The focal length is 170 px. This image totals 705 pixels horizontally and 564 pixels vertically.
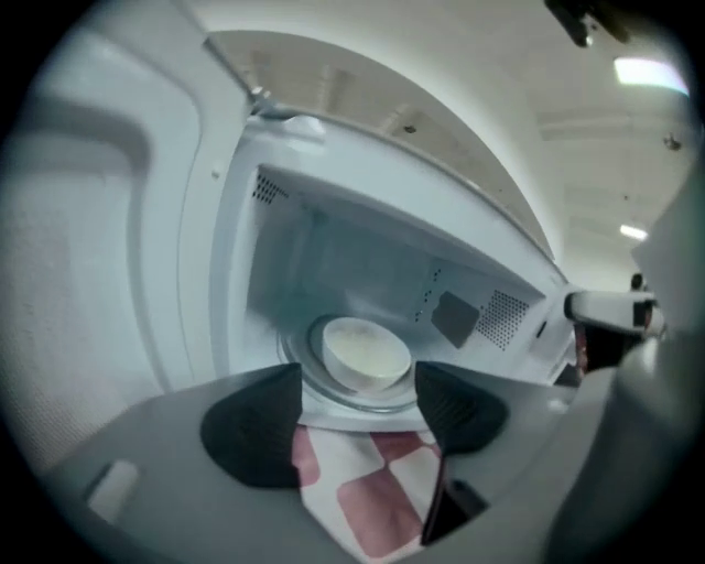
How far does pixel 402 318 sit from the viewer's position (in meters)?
0.401

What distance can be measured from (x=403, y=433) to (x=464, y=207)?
249 mm

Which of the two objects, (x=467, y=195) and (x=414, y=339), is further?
(x=414, y=339)

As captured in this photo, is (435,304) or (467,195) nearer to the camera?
(467,195)

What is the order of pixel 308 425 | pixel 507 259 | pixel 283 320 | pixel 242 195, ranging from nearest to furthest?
pixel 242 195 → pixel 507 259 → pixel 308 425 → pixel 283 320

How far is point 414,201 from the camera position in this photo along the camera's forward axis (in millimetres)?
88

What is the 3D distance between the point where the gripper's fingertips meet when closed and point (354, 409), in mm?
86

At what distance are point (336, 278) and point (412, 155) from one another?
0.297 metres

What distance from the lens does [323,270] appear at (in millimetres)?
351

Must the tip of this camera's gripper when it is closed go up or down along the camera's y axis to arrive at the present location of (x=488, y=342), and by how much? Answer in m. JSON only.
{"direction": "down", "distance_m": 0.031}

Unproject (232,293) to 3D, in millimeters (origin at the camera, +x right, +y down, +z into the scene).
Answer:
(-78, 7, 93)

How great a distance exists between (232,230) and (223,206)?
16 mm

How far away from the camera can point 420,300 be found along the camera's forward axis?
385 mm

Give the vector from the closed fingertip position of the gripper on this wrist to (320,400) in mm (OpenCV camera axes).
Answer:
(-43, 64, 32)

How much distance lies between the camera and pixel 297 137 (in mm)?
71

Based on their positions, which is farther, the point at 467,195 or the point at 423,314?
the point at 423,314

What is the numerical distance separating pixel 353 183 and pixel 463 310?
0.275 metres

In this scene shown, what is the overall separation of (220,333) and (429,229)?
153mm

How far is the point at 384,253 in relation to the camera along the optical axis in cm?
35.3

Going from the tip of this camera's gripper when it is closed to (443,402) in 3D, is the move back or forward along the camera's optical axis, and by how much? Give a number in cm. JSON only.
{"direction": "back", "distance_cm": 5.2}

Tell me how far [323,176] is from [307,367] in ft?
0.582

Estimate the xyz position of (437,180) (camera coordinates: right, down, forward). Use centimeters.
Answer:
(4.9, -6.1, 8.4)

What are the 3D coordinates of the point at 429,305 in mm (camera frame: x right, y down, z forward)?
(165, 53, 352)

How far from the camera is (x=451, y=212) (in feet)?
0.295

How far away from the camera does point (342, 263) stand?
352mm

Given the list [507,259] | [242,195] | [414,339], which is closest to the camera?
[242,195]

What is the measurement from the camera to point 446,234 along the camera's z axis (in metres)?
0.097
